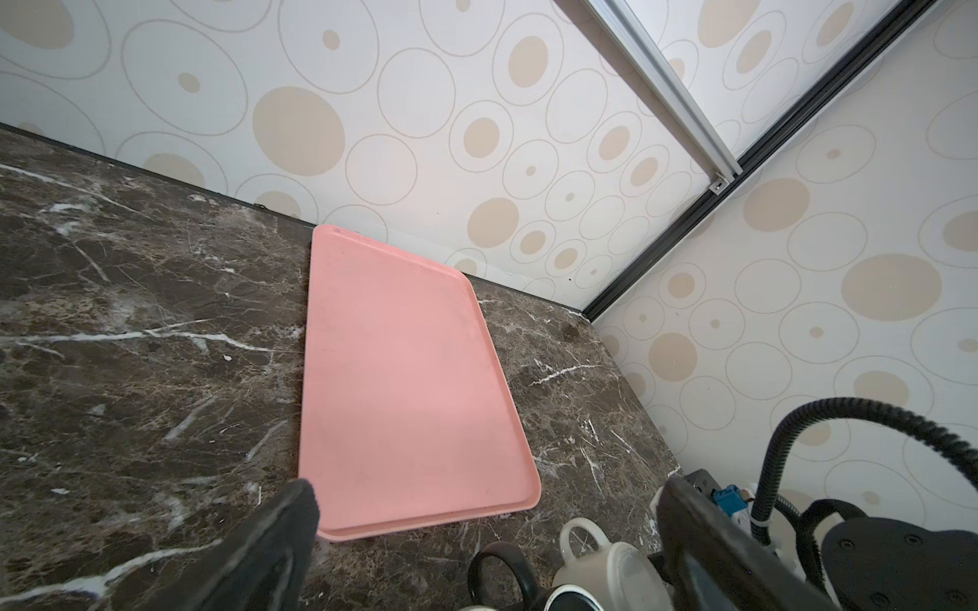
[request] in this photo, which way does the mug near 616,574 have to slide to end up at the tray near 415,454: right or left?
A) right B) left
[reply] B) left
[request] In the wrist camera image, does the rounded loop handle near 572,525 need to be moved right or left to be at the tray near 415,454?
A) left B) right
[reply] A) left
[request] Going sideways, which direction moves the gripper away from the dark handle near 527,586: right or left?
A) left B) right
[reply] A) left
